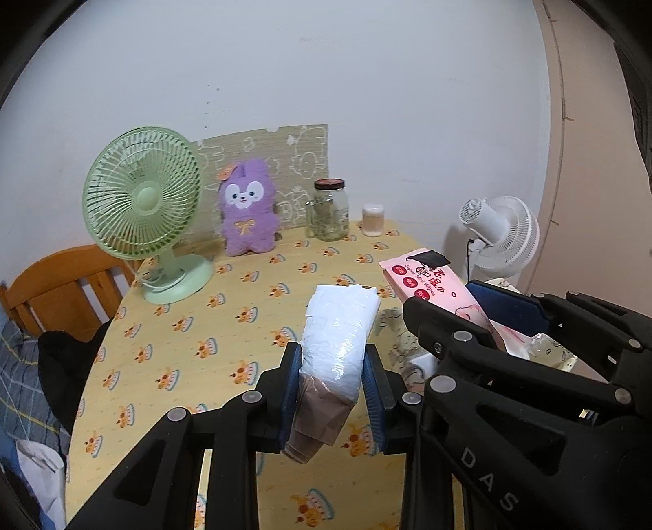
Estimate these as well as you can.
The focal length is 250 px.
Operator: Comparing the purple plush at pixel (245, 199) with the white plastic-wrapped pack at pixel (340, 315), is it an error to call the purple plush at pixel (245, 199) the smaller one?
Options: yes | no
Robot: yes
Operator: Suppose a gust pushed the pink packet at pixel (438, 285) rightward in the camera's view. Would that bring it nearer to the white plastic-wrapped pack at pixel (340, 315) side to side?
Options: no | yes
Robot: no
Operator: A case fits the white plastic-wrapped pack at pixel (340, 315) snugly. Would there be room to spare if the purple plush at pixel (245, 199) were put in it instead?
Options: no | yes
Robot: no
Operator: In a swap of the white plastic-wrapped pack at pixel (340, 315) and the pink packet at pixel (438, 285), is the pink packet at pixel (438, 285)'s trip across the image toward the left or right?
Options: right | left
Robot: left
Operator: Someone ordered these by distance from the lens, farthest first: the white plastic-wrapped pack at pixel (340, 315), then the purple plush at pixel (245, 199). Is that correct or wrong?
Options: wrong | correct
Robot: wrong
